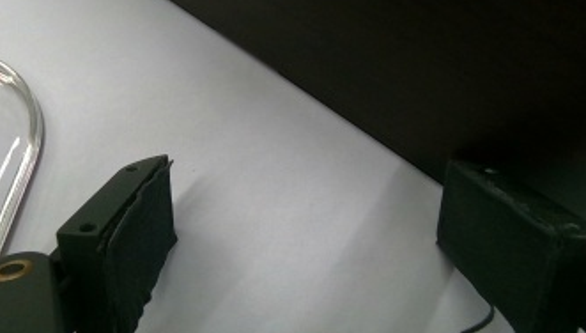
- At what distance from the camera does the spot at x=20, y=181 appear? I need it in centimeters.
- around 10.9 cm
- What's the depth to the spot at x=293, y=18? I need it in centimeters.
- around 10.6 cm
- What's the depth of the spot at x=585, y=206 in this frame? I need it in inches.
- around 3.1 in
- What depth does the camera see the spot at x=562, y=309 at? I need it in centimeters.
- around 6.4 cm
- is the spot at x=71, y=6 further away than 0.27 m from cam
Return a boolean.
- false
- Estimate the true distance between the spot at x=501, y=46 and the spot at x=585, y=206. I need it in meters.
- around 0.036 m
